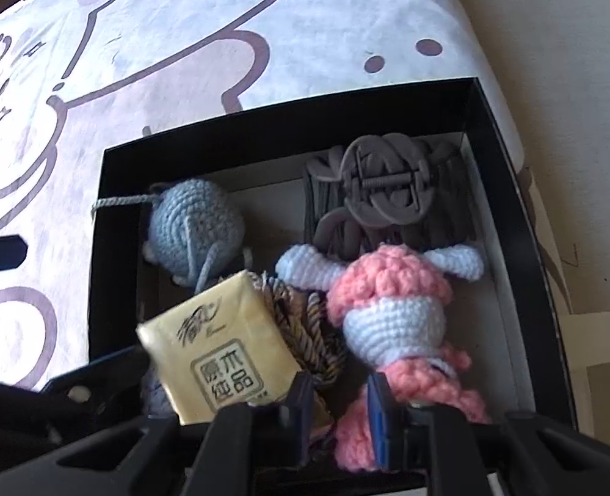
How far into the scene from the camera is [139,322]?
0.23 metres

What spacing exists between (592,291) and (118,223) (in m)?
0.41

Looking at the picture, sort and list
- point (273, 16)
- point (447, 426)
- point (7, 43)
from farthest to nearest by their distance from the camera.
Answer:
point (7, 43), point (273, 16), point (447, 426)

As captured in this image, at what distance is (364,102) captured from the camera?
217 mm

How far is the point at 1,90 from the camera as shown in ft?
1.33

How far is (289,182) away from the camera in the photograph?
271 millimetres

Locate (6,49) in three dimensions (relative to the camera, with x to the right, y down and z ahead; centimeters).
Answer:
(-38.8, -25.7, 45.0)

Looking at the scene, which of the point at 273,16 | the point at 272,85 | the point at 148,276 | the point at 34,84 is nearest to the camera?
the point at 148,276

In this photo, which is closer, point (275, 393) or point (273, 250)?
point (275, 393)

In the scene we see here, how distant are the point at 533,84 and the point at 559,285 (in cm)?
35.2

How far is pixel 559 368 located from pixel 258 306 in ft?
0.40

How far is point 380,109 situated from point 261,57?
149mm

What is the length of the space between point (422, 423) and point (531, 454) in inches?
1.03

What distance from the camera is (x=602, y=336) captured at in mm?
232

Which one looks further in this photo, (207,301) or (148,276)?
(148,276)

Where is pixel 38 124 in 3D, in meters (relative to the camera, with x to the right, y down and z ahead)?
(-0.248, -0.115, 0.357)

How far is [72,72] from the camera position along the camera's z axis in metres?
0.38

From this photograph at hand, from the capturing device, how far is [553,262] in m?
0.25

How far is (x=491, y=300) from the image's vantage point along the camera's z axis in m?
0.22

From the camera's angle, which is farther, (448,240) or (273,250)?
(273,250)

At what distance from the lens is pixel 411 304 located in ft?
0.61

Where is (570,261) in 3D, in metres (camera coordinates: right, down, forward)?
(0.260, 0.011, 0.392)
